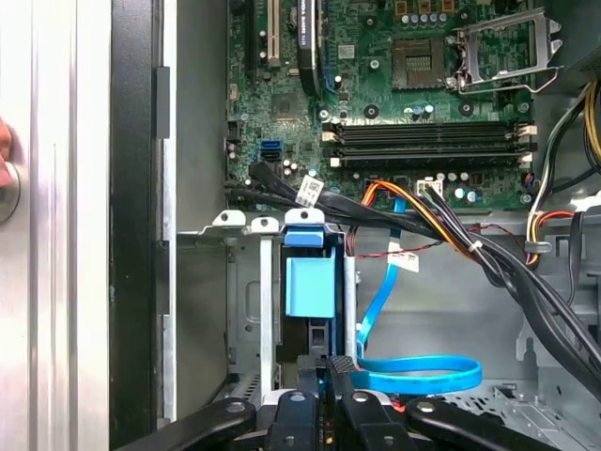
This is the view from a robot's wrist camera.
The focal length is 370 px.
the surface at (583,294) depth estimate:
25.0 cm
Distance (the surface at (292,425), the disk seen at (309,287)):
7.2 cm
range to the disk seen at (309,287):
16.4 cm
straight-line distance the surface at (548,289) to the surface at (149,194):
22.1 cm
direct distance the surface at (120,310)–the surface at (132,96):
9.0 cm
